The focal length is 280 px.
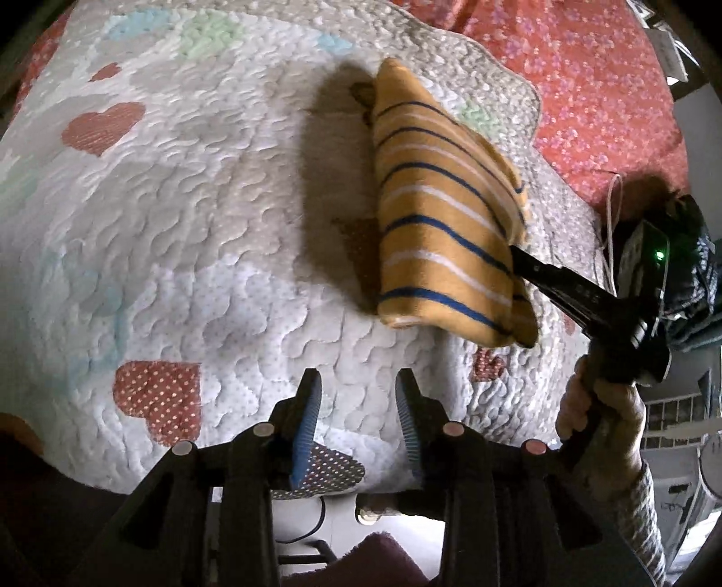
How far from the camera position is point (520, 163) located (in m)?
0.364

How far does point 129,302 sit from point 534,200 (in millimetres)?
487

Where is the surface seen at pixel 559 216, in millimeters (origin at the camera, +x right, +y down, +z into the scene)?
(395, -172, 426)

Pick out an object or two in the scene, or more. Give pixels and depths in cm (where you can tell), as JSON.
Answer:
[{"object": "small mustard-yellow garment", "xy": [442, 211], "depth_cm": 15.1}, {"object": "cable", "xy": [609, 211]}, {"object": "red floral bedspread", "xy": [596, 76]}, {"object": "quilted heart-pattern mat", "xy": [181, 253], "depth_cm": 13.4}]

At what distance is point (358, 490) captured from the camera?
0.196 metres

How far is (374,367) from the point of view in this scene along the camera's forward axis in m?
0.180

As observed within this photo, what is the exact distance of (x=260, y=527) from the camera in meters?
0.043

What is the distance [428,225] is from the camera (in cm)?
14.5

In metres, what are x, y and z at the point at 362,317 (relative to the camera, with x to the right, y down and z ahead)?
(0.002, 0.009, 0.177)

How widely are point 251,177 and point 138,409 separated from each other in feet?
0.544

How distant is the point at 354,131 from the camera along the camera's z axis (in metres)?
0.225

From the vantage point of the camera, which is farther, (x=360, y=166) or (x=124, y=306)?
(x=360, y=166)

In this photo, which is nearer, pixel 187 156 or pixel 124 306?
pixel 124 306

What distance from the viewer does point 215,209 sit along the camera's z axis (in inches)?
5.86

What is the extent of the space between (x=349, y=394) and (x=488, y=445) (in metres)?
0.112

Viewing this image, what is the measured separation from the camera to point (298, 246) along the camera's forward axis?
0.166 meters

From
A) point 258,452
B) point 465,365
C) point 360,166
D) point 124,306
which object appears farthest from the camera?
point 465,365

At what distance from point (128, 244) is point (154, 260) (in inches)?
0.97
